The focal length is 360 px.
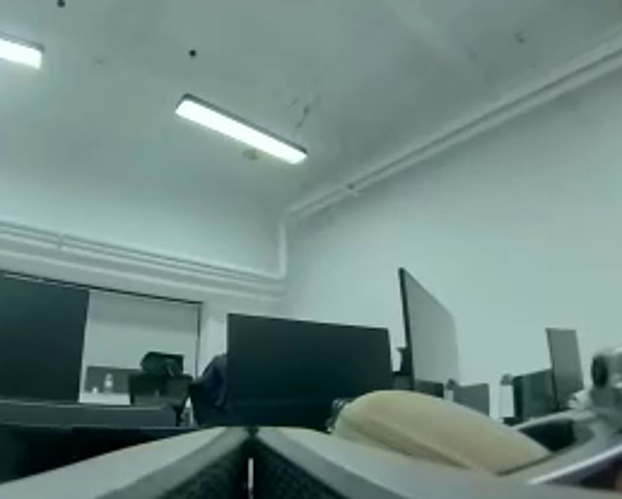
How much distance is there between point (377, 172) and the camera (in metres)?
3.296

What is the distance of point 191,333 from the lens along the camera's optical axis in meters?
3.724

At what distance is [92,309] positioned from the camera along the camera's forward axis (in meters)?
3.082

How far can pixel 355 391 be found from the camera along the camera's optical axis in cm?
106.9

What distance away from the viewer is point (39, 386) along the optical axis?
531 mm

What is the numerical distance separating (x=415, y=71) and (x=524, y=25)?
0.927 metres

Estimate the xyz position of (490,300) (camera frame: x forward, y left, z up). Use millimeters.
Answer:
(2653, -1344, -374)

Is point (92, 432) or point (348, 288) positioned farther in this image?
point (348, 288)

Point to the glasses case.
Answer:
[444,432]

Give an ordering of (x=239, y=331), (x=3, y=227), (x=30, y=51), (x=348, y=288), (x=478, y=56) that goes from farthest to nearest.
(x=348, y=288), (x=478, y=56), (x=3, y=227), (x=30, y=51), (x=239, y=331)

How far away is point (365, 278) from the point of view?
3.391 metres

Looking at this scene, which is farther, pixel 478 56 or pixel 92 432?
pixel 478 56

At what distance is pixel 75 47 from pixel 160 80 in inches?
29.39

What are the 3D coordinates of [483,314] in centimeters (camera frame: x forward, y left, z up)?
(266.9, -129.8, -48.3)

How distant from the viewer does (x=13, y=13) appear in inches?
71.20

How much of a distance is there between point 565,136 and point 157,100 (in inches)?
130.14

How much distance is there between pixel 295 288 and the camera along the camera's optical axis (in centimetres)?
392.7

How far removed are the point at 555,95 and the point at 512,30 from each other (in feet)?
1.983
